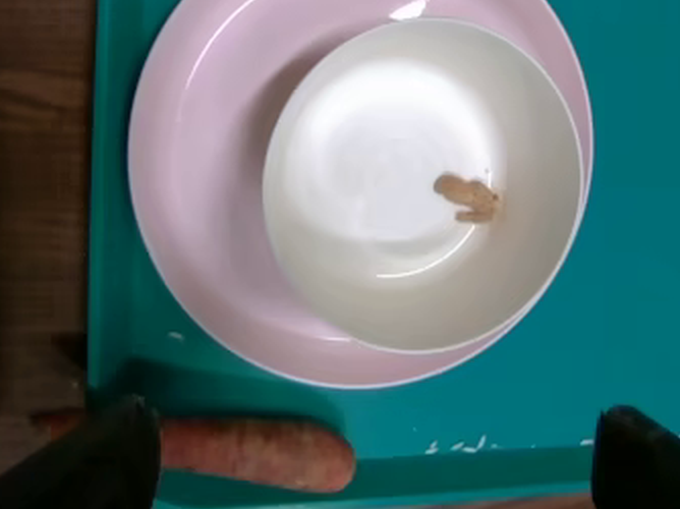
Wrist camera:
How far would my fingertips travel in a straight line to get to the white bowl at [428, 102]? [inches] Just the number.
7.6

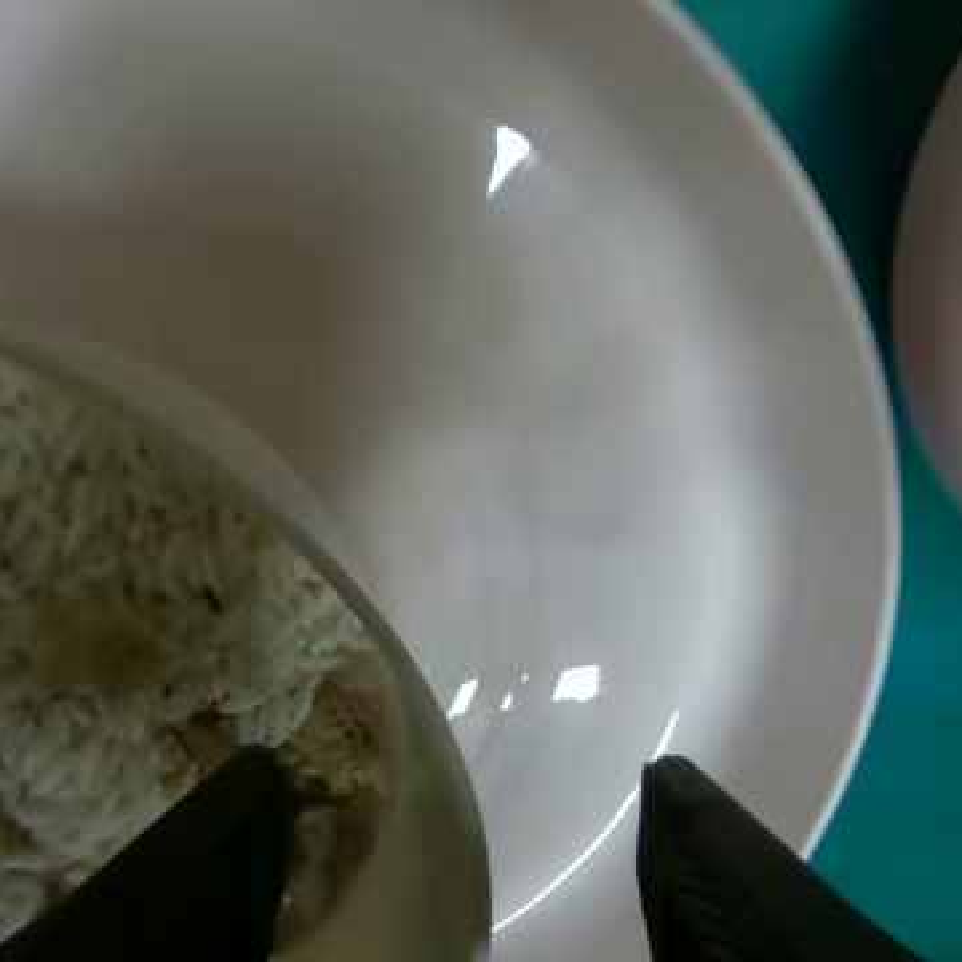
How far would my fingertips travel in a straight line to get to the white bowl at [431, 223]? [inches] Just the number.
2.6

